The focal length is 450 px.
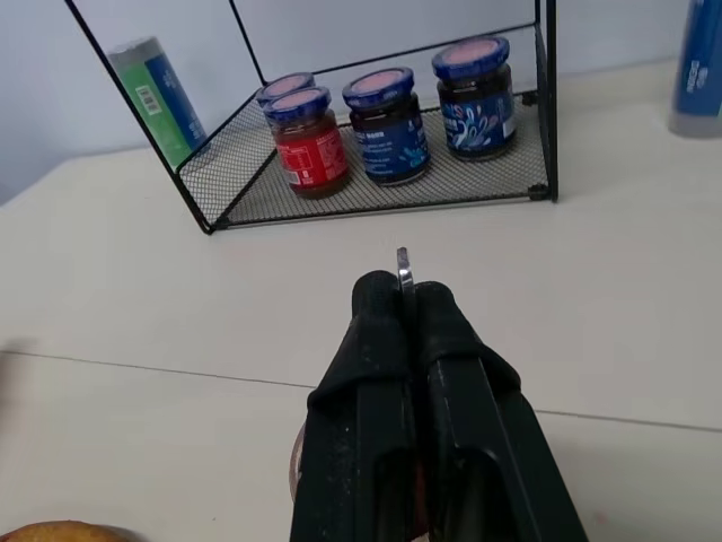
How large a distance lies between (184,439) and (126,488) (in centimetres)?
3.4

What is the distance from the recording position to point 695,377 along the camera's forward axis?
18.6 centimetres

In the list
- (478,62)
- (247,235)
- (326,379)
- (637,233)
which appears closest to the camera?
(326,379)

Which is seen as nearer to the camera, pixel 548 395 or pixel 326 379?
pixel 326 379

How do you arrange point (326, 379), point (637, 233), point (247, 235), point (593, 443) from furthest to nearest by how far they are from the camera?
point (247, 235) → point (637, 233) → point (593, 443) → point (326, 379)

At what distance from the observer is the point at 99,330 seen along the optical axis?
1.106 ft

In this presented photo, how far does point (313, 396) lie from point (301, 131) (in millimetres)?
326

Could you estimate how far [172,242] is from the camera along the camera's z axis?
0.413 metres

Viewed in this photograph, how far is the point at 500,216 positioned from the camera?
0.306m

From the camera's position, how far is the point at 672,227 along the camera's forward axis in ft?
0.835

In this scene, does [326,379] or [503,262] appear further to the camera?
[503,262]

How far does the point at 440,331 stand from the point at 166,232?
1.353 feet

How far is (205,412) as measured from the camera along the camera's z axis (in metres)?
0.246

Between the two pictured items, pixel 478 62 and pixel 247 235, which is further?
pixel 247 235

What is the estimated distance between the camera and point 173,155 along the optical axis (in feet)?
1.717

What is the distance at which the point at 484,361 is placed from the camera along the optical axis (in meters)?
0.069

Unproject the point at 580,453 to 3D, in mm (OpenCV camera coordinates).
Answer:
(90, 72, 176)

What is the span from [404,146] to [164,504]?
0.284 m

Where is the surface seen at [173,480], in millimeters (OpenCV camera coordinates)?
(-91, 103, 217)

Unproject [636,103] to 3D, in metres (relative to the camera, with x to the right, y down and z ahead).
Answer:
(0.236, -0.142, 0.370)

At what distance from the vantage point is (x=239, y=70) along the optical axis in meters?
0.542

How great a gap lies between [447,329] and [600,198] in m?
0.268
